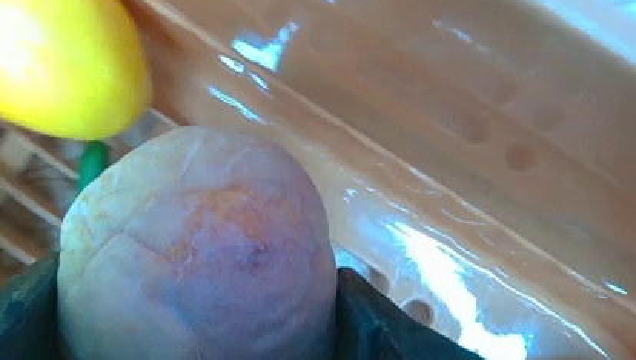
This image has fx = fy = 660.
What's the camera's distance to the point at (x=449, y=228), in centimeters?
That's 22.7 cm.
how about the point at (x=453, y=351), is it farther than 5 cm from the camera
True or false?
true
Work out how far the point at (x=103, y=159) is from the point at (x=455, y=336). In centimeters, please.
approx 12.8 cm
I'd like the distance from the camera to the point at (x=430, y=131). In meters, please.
It's 0.214 m away.
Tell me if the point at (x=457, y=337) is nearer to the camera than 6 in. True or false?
false
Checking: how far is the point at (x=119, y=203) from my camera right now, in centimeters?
The depth is 11.4 cm.
